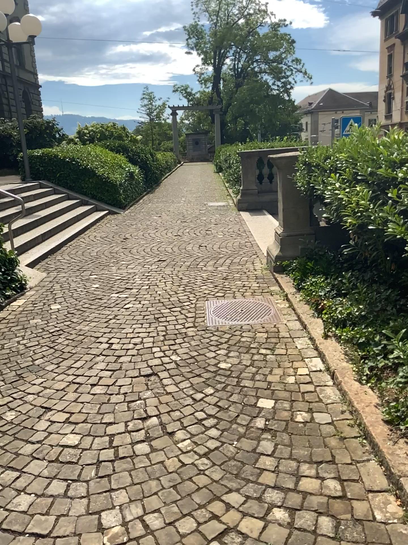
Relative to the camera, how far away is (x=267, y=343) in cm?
364

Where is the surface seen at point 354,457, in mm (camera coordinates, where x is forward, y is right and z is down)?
(2223, 747, 939)

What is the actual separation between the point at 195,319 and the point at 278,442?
1962 mm

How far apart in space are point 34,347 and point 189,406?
1.66 meters

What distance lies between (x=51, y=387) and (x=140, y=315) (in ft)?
4.90

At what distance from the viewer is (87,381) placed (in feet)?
10.3

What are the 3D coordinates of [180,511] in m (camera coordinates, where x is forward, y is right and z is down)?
(1.97, -0.10, 1.06)

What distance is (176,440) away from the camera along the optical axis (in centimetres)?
244

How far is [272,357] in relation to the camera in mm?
3381

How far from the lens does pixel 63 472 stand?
2232 mm

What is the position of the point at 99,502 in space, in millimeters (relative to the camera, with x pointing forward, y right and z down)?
(2029, -464, 1058)

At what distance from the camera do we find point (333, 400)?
2.74 metres

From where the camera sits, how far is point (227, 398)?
2.86 metres

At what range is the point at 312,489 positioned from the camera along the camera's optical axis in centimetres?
205

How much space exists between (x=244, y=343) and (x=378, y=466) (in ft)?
5.37

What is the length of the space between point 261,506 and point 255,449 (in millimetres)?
389

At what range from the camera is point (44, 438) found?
251 cm
